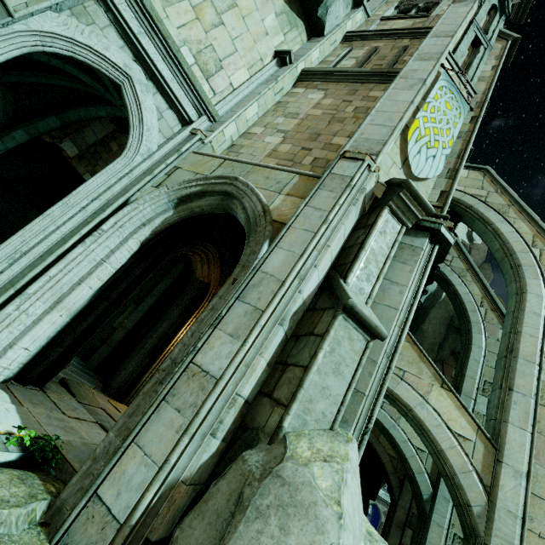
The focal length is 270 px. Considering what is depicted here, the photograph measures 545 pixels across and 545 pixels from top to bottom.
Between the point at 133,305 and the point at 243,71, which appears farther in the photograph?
the point at 133,305

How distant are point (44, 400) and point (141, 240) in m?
3.29

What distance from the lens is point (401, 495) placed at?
13656 mm

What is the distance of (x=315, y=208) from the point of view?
14.5ft

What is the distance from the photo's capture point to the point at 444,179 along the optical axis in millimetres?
6234

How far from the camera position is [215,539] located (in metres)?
2.17

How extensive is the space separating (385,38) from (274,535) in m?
13.8

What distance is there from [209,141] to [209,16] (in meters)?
3.44

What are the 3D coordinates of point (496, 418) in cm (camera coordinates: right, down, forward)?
(567, 369, 688)

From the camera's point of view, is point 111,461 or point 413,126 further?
point 413,126

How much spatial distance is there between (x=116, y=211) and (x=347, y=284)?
15.7 ft

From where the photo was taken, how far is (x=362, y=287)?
166 inches

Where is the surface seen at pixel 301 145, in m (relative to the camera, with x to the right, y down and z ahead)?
(0.74, -3.20, 6.84)

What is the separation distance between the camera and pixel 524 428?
6.54 metres

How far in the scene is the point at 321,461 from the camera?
8.35ft

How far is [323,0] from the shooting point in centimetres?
915

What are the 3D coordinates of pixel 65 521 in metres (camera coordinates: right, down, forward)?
(-1.91, 2.30, 2.51)

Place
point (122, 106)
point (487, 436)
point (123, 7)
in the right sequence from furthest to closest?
point (122, 106)
point (487, 436)
point (123, 7)

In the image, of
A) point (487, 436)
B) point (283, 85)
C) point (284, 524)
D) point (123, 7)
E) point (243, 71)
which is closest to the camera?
point (284, 524)

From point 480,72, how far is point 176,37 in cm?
933

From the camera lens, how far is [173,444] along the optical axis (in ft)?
9.05

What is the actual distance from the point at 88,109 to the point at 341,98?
9742mm

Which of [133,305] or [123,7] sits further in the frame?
[133,305]
